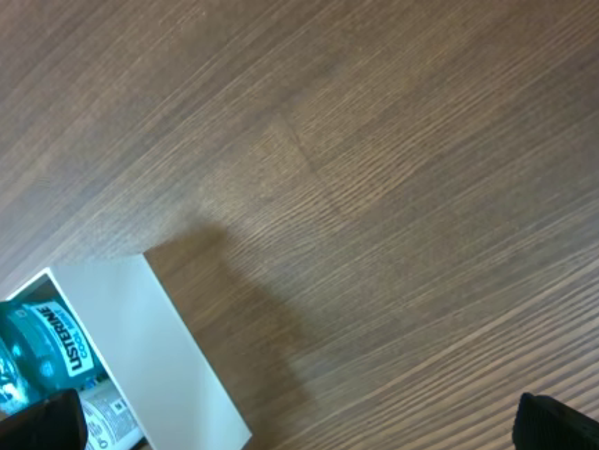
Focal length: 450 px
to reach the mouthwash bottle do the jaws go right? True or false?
false
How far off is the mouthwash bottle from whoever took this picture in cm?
approximately 27.3 cm
